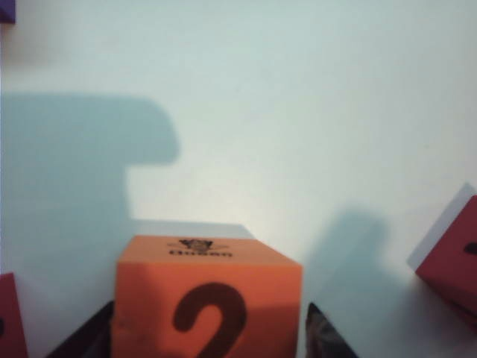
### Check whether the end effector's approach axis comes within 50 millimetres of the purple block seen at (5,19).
no

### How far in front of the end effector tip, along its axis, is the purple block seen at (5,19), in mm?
72

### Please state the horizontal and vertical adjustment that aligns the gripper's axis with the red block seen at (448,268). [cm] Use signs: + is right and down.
[+9.7, +2.6]

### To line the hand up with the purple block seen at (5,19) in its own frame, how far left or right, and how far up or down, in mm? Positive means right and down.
[-80, -71]

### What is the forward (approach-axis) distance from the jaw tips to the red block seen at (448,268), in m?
0.047

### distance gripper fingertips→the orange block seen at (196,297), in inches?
0.5

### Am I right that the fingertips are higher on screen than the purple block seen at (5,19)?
no

